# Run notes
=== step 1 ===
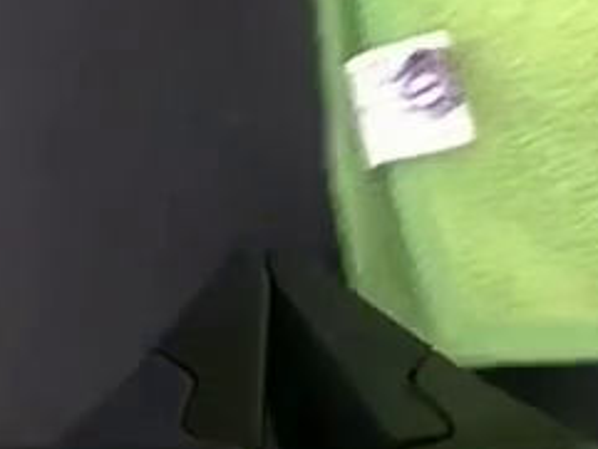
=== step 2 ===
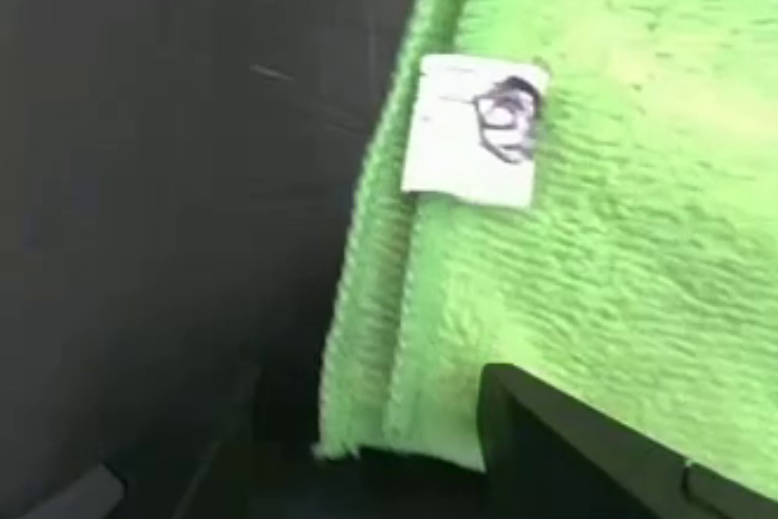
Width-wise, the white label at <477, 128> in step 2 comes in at 0.020 metres.
